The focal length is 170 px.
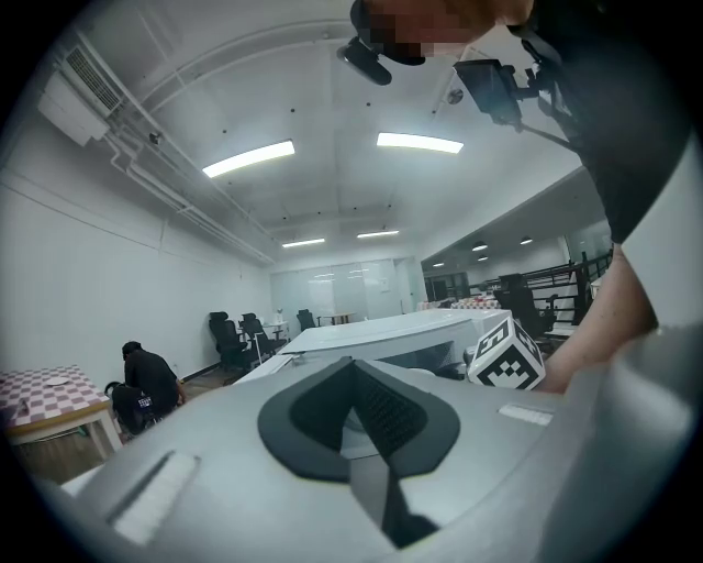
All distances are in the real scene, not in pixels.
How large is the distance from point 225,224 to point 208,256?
1082mm

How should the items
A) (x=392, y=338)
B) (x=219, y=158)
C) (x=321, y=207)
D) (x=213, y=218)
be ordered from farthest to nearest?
(x=321, y=207) → (x=213, y=218) → (x=219, y=158) → (x=392, y=338)

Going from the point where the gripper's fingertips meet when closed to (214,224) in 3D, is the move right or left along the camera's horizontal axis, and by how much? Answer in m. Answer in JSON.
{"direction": "left", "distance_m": 2.691}

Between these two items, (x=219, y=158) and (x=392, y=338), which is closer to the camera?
(x=392, y=338)

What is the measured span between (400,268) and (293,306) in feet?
13.626

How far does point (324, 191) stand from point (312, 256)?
102.15 inches

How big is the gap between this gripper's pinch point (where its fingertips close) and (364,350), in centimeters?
19.9

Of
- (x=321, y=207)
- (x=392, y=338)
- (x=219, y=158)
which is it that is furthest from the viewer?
(x=321, y=207)

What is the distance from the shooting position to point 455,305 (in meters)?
2.835

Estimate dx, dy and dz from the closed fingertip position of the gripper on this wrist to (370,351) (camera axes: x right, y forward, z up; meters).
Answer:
(0.028, 0.184, -0.081)

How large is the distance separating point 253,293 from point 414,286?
5.614m

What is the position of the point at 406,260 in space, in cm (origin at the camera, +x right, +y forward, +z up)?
(210.4, 608.5, 74.6)

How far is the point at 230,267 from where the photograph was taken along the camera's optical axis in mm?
3832

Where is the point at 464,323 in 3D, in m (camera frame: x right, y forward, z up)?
(0.235, 0.302, -0.093)

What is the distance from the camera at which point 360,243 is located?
6.056 metres

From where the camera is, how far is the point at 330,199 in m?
4.292

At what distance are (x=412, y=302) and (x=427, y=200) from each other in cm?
362.3

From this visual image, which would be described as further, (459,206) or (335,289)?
(335,289)

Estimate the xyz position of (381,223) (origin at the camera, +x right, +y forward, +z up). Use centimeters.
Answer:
(113.1, 598.3, 210.1)

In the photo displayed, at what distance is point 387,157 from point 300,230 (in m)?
3.849

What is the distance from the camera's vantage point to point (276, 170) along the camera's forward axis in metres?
2.925

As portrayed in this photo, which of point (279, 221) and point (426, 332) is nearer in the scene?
point (426, 332)

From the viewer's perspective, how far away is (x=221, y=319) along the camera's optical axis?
252.8cm

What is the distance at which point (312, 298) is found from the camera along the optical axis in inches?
228.63

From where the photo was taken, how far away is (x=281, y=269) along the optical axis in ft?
19.398

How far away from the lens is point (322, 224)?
5.744 m

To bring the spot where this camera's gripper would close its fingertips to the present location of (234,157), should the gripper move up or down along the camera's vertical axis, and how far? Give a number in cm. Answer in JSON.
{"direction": "up", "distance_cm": 153.4}
